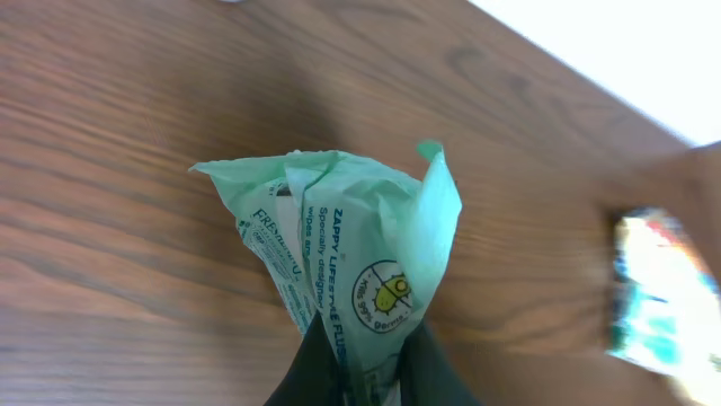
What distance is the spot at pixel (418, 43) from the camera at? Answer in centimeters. 33.8 centimeters
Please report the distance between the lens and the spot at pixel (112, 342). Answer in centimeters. 17.2 centimeters
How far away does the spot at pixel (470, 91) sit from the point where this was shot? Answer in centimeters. 35.7 centimeters
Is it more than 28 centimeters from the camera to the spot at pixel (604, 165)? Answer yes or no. Yes
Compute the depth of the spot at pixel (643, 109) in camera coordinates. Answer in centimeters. 56.0 centimeters
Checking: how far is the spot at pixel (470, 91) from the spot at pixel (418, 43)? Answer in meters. 0.069 meters
